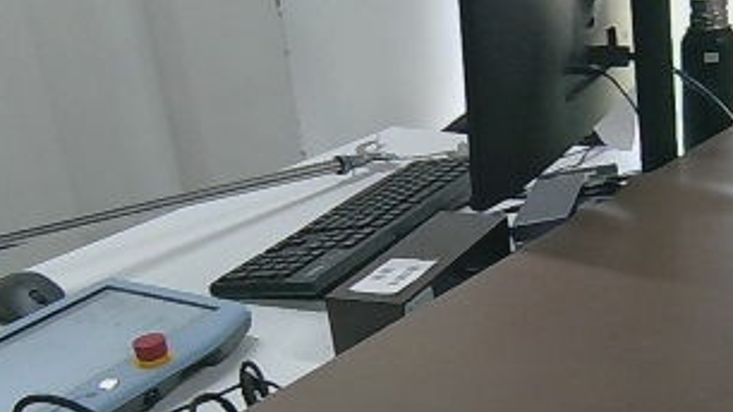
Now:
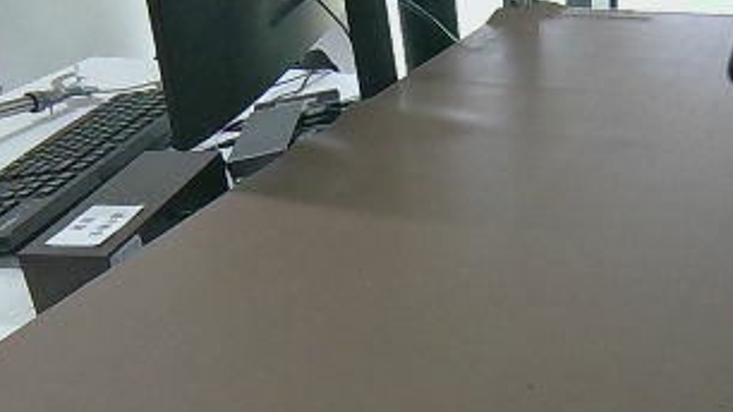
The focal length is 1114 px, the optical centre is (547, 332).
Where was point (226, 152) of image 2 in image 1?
[511, 216]
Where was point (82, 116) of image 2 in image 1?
[382, 179]
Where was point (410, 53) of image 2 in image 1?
[691, 132]
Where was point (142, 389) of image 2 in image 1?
out of view
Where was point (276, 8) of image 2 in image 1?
[572, 84]
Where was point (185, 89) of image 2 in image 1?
[485, 156]
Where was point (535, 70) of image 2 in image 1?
out of view
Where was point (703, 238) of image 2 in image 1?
out of view
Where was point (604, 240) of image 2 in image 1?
out of view
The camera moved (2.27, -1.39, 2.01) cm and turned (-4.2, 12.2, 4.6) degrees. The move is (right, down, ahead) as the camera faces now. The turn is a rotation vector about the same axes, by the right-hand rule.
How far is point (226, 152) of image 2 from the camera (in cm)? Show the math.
Same point in image 1: (511, 216)
Lens distortion: small
Without the rotation = (511, 216) rotated by (4.2, -12.2, -4.6) degrees = (254, 141)
Parallax in x = 254 − 226 = 28 px
Pixels from centre = 254 − 547 = -293 px
Depth = (focal length × move right − pixels from centre × move ahead) ÷ parallax = (1114 × 2.27 − (-293) × 2.01) ÷ 28 = (2528.78 − (-588.93)) ÷ 28 = 3117.71 ÷ 28 = 111.3 cm
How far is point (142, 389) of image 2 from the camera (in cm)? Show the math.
Same point in image 1: out of view, so can't triangulate
Depth by eye ≈ 64.4 cm
